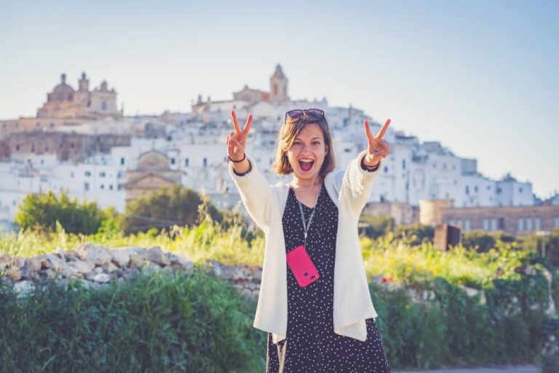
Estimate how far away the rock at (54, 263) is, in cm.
662.5
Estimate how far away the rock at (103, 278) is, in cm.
690.2
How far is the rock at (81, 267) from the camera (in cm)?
681.2
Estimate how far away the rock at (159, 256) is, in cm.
750.4
